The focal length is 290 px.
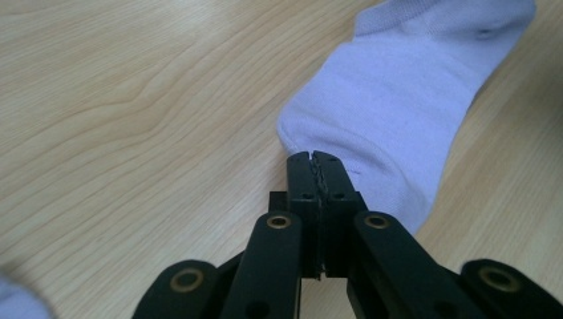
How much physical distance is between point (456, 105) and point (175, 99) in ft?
0.579

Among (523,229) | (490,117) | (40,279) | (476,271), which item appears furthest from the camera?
(490,117)

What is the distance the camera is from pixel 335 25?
0.710 ft

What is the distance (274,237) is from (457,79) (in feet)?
0.618

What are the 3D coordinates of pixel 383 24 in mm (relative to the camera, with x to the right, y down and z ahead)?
(70, -93, 198)

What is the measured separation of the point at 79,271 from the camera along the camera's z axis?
0.130 m

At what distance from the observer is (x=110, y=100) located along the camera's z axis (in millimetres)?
170

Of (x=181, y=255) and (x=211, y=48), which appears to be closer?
(x=181, y=255)

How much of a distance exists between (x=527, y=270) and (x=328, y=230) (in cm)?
14.2

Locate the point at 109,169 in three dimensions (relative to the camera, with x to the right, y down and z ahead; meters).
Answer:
(-0.091, 0.005, 0.152)

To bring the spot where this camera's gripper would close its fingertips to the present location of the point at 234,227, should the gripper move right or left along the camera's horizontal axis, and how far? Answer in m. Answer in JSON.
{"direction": "left", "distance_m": 0.033}

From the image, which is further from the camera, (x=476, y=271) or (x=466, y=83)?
(x=466, y=83)

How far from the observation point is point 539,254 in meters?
0.154

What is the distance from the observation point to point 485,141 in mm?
183

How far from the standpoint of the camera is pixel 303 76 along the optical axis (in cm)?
19.2

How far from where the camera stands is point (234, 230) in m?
0.144

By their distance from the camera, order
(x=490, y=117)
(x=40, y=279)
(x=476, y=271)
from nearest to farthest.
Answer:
(x=476, y=271) < (x=40, y=279) < (x=490, y=117)

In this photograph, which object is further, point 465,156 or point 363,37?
point 363,37

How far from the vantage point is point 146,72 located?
0.181 m

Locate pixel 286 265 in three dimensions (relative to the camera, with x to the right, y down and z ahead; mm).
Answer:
(1, 21, 58)

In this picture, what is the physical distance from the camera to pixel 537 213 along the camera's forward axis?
164mm

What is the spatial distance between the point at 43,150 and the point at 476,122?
0.848 feet

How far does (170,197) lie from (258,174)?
47 millimetres

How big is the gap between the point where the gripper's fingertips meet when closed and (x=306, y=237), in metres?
0.036

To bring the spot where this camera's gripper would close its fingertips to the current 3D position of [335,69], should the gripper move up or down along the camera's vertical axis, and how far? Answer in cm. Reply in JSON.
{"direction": "up", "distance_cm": 6.5}

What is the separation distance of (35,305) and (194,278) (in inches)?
4.37

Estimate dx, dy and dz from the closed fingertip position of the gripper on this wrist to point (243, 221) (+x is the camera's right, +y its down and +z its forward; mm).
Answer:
(-29, 24, 34)
